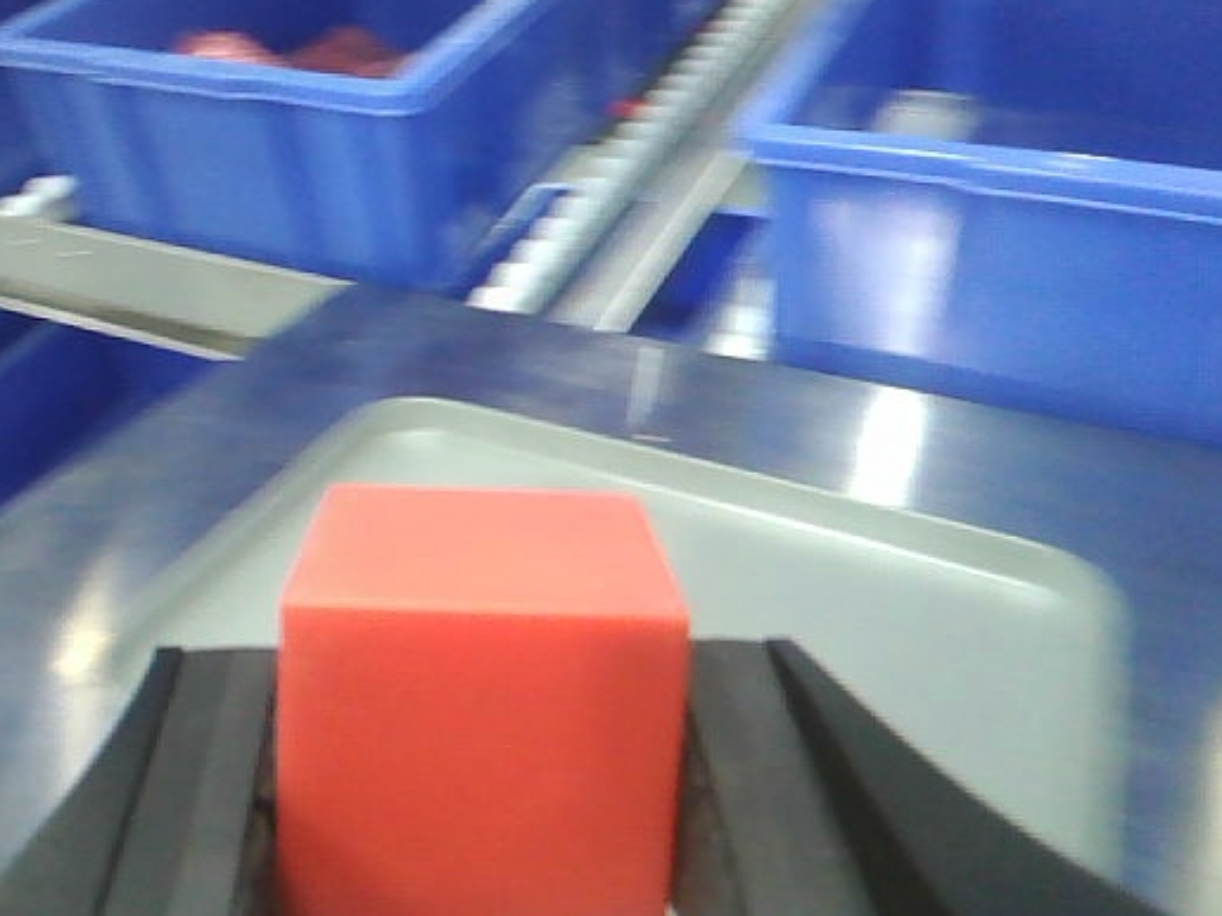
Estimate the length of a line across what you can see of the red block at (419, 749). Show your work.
Physical size ~ 3.5 cm
Opposite edges: (277, 745), (683, 758)
Apparent size = sqrt((683 - 277)**2 + (758 - 745)**2) = 406 px
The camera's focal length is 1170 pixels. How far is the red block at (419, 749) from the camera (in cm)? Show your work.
Depth = focal length * physical size / apparent size = 1170 * 3.5 / 406 = 10.1 cm
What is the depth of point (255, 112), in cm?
70.2
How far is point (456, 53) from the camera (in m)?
0.69
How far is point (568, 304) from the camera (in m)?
0.84
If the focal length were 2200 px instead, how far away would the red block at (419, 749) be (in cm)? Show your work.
Depth = focal length * physical size / apparent size = 2200 * 3.5 / 406 = 19.0 cm
